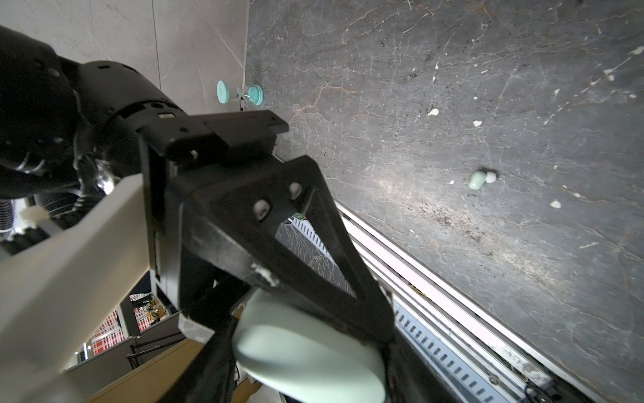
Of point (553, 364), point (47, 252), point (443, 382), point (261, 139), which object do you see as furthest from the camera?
point (443, 382)

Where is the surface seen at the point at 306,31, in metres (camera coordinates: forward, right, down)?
(0.418, -0.003, -0.297)

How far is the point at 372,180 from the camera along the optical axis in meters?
0.387

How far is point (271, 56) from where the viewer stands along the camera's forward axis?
500mm

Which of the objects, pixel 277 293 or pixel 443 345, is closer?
pixel 277 293

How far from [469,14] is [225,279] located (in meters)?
0.355

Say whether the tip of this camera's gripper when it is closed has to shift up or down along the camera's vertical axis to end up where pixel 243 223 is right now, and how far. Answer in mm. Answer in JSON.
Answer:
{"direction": "up", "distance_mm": 44}

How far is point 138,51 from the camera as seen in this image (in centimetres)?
49.6

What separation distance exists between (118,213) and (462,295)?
398 millimetres

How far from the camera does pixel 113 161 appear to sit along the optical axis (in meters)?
0.122

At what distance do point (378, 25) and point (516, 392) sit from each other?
1.666 ft

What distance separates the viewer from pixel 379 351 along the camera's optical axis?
0.079 m

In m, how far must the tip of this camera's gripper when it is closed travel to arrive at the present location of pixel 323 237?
0.038

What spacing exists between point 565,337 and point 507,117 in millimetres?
242

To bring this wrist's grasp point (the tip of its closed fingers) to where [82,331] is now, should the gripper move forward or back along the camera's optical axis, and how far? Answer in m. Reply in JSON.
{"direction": "back", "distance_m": 0.019}

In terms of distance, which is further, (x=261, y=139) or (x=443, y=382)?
(x=443, y=382)

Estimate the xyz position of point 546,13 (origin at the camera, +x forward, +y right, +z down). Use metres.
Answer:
(0.216, 0.228, -0.169)

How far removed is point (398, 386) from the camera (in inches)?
2.88

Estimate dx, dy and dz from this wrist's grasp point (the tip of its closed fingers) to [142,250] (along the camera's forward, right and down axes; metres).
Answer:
(0.006, -0.073, -0.031)

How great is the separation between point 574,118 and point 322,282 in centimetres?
30.4

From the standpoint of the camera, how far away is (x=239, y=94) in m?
0.548

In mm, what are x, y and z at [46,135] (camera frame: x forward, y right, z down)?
(109, -127, -31)

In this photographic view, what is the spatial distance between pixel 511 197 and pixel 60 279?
368 mm

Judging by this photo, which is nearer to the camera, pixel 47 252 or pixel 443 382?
pixel 47 252

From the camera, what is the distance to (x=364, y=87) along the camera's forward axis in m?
0.361

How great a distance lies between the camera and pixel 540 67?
225 millimetres

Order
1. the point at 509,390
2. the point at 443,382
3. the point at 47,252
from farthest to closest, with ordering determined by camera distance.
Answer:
1. the point at 443,382
2. the point at 509,390
3. the point at 47,252
